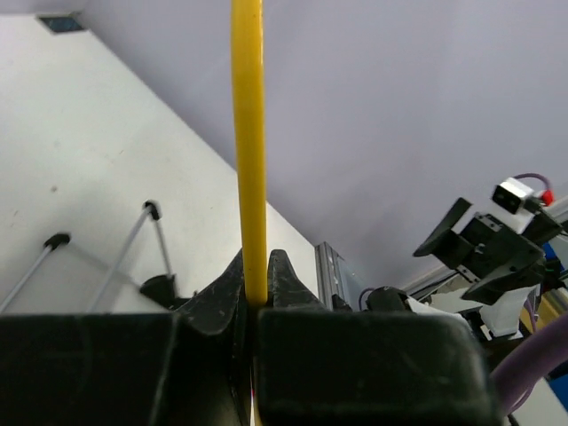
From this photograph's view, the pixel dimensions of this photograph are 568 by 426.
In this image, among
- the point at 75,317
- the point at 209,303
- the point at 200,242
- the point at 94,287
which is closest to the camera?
the point at 75,317

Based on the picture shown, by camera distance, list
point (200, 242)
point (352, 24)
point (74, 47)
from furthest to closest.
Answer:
1. point (352, 24)
2. point (74, 47)
3. point (200, 242)

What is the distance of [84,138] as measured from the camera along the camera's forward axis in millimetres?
458

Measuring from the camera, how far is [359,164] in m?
0.823

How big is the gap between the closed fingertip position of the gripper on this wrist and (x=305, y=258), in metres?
0.661

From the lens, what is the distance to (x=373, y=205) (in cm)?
88.0

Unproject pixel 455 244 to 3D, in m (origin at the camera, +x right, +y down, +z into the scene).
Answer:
(0.270, 0.042, 0.524)

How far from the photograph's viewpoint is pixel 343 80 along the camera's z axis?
72.5 cm

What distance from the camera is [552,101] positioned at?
0.738 m

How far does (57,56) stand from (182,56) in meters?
0.250

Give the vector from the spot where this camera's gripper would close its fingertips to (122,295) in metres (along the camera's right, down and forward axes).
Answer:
(-0.158, 0.067, 0.215)

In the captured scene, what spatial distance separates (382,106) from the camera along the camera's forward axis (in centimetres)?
75.1

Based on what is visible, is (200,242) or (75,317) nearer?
(75,317)

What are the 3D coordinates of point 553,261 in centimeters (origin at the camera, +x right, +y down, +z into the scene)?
(182.0, 29.6, 227.0)

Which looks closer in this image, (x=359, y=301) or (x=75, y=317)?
(x=75, y=317)

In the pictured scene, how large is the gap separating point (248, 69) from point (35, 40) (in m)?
0.593

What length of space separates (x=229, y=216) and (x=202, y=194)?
6.4 centimetres

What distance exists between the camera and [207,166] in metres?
0.685

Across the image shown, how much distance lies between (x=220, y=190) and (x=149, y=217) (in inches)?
8.57

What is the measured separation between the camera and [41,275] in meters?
0.310

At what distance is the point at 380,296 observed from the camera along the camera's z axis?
679 mm

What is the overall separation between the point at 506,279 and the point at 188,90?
0.668m

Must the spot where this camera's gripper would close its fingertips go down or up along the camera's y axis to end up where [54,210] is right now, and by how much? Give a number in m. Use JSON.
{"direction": "up", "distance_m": 0.023}

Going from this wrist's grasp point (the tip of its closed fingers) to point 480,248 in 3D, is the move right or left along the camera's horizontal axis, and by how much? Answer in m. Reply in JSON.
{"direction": "right", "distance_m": 0.305}

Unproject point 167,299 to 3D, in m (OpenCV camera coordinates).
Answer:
(-0.125, 0.094, 0.394)

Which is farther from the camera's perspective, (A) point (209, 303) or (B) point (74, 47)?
(B) point (74, 47)

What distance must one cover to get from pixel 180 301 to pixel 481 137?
0.743 m
